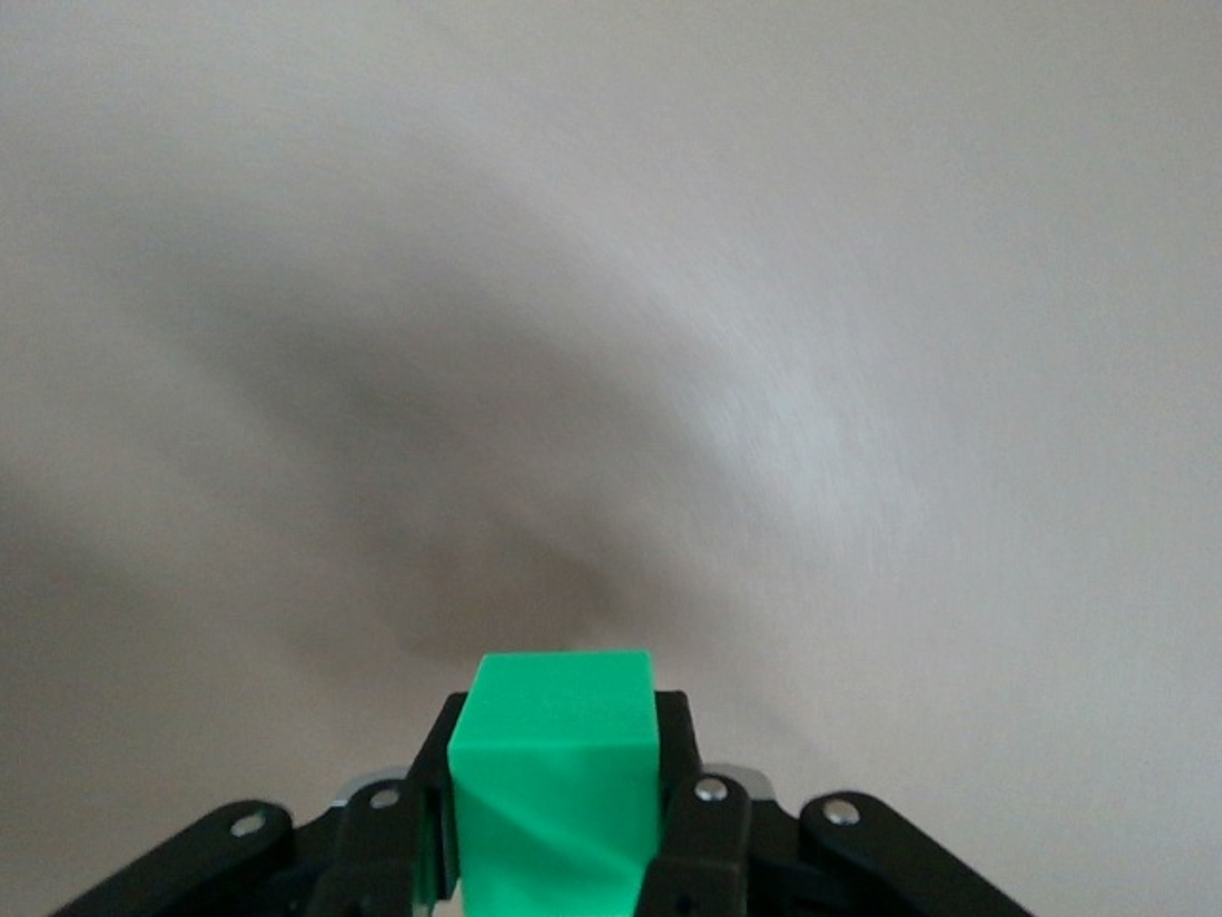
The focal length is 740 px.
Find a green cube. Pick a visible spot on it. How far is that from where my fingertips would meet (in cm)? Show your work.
Where the fingertips would meet: at (566, 730), depth ≈ 16.4 cm
Green cube: at (554, 746), depth ≈ 11.8 cm
Ahead = object depth - fingertip depth = 11.8 - 16.4 = -4.6 cm
Right of the fingertips ≈ 0.1 cm
Down from the fingertips ≈ -1.4 cm
Total distance = √(ahead² + right² + down²) = √((-4.6)² + 0.1² + (-1.4)²) = 4.8 cm
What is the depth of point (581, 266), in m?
0.20
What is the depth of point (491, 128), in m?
0.20
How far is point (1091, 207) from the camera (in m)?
0.20
